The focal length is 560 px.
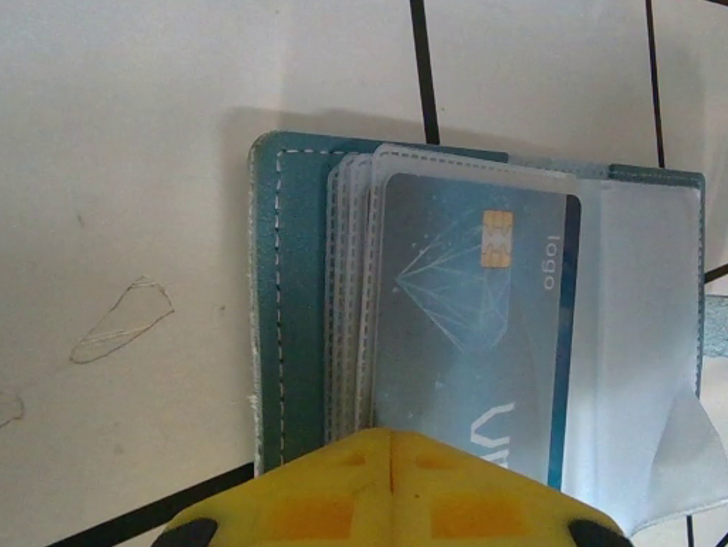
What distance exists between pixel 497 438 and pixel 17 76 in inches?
3.97

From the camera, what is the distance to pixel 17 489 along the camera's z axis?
74 mm

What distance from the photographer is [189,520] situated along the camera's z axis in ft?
0.217

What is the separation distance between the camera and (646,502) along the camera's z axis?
0.152 m

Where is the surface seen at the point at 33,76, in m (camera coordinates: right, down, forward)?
(-0.044, -0.026, 0.073)

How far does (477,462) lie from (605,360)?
0.233 feet

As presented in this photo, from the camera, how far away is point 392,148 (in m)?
0.094

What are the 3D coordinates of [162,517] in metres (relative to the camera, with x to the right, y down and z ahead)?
(-0.030, 0.036, 0.085)

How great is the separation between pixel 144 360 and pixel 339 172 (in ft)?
0.136

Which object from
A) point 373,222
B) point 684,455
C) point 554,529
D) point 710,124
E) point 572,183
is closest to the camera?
point 554,529

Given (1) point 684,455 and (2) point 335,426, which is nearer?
(2) point 335,426

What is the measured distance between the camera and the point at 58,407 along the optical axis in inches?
3.01

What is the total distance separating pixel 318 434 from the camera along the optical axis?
0.310 feet

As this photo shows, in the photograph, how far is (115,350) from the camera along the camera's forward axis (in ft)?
0.264

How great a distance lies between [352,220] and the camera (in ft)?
0.301

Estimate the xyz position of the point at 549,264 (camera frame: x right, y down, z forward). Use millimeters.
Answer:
(39, -2, 118)

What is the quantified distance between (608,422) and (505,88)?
0.085 meters

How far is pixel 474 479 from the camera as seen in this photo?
7.5 centimetres

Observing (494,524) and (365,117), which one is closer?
(494,524)

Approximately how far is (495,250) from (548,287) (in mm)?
19

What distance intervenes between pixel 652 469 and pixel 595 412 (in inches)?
1.40

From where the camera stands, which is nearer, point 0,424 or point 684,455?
point 0,424

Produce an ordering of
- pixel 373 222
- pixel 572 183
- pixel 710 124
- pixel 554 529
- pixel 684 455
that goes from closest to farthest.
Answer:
pixel 554 529, pixel 373 222, pixel 572 183, pixel 684 455, pixel 710 124
